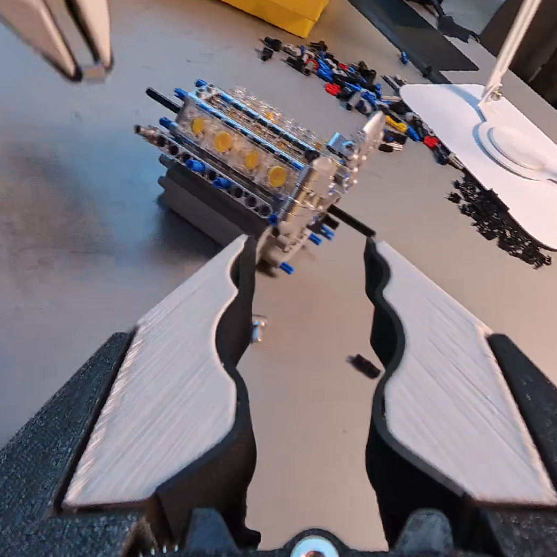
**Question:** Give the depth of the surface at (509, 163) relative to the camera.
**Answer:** 39 centimetres.

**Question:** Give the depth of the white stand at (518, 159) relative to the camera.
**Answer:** 39 centimetres.

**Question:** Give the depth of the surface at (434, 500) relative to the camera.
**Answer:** 6 centimetres.

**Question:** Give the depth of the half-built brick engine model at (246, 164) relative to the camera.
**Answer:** 21 centimetres.

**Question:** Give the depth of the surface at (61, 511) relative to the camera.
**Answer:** 6 centimetres.

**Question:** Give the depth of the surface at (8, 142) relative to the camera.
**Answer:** 26 centimetres.

